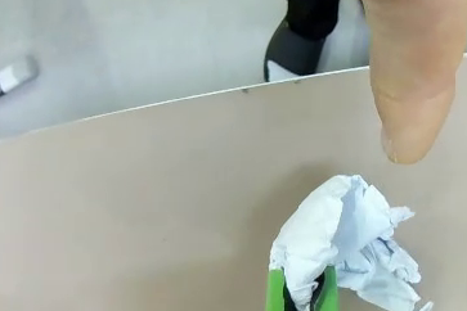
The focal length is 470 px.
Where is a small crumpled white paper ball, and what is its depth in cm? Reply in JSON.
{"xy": [347, 242], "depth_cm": 15.0}
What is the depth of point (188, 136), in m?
0.170
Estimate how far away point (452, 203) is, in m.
0.172
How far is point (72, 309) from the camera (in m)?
0.175
